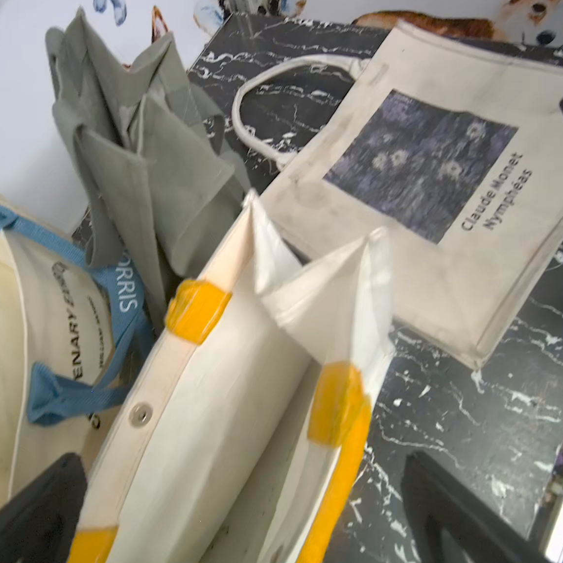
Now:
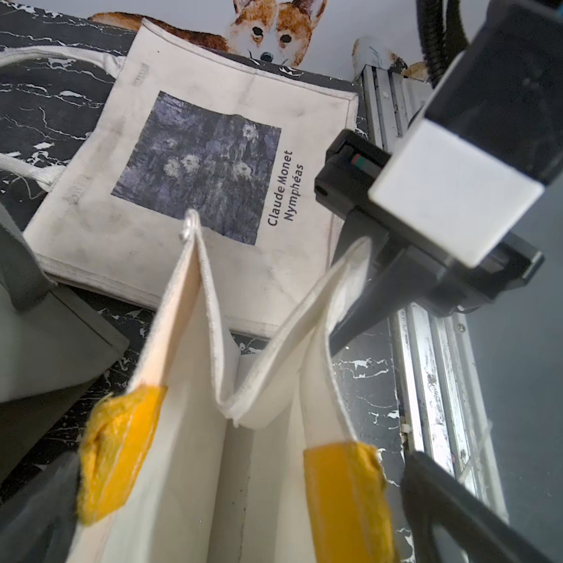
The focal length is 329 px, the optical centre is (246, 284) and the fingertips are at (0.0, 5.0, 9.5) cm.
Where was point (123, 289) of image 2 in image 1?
[309, 251]
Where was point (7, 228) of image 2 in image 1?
[246, 193]
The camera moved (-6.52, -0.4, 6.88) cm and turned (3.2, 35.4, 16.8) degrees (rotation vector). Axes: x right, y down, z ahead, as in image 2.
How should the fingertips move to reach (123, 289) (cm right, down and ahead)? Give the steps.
In image 1: (309, 251)
Lens distortion: small
With the camera's turn undone = (309, 251) rotated by (-3.2, -35.4, -16.8) degrees = (88, 282)
Parallax in x = 88 - 123 = -35 px
Pixels from centre = 88 - 246 = -158 px
Depth = (focal length · move right - pixels from centre · move ahead) / parallax = (329 · (-6.52) - (-158) · 6.88) / (-35) = (-2145.08 - (-1087.04)) / (-35) = -1058.04 / (-35) = 30.2 cm
Right of the camera = (x - centre x) · depth / focal length = (123 - 246) · 30.2 / 329 = -11.3 cm
Down from the camera = (y - centre y) · depth / focal length = (289 - 284) · 30.2 / 329 = 0.5 cm
From the fingertips = (right, down, depth) - fingertips = (-11.3, 0.5, 30.2) - (0.0, 5.0, 9.5) = (-11.3, -4.5, 20.7) cm
Between the fingers? no
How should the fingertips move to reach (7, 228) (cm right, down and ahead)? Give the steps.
In image 1: (246, 193)
Lens distortion: small, but non-square pixels can throw off triangulation
Depth by eye ≈ 19.1 cm
Right of the camera ≈ -13.9 cm
Down from the camera ≈ -3.0 cm
From the fingertips = (right, down, depth) - fingertips = (-13.9, -3.0, 19.1) - (0.0, 5.0, 9.5) = (-13.9, -8.0, 9.6) cm
Between the fingers? no
